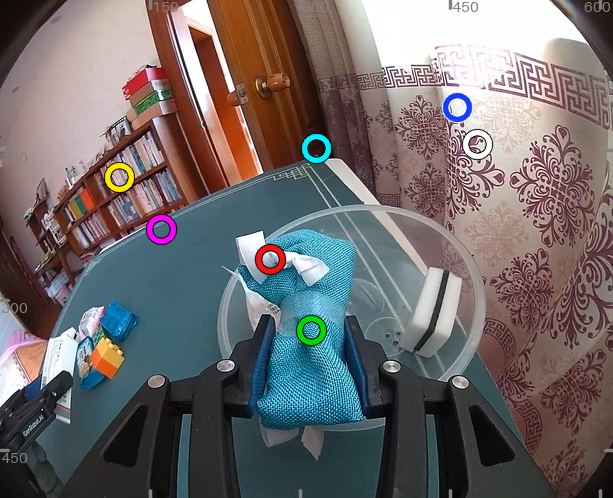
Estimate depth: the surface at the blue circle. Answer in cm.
16.9 centimeters, roughly.

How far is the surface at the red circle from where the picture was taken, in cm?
Estimated at 11.6 centimeters.

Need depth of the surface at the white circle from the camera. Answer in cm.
About 17.6 centimeters from the camera.

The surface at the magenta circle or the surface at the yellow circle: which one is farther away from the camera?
I think the surface at the yellow circle.

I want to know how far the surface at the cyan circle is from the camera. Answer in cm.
I'd estimate 83.0 centimeters.

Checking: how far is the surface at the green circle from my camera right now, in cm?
Around 9.3 centimeters.

